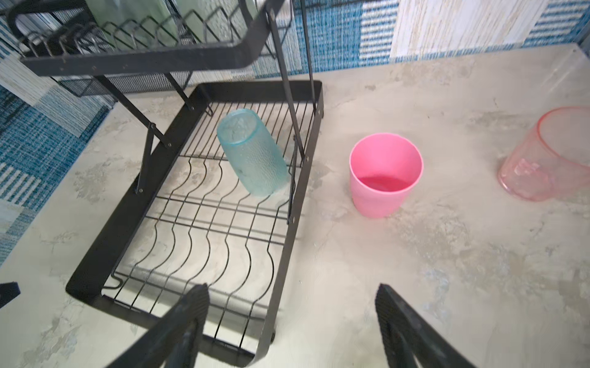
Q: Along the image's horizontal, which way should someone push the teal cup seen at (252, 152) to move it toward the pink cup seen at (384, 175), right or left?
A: right
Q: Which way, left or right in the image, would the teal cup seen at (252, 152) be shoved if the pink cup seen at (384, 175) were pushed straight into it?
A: left
